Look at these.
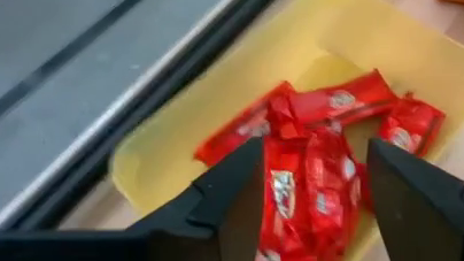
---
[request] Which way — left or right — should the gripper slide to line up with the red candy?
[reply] right
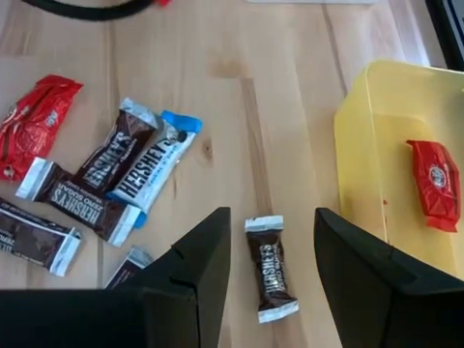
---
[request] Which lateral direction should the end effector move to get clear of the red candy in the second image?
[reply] left
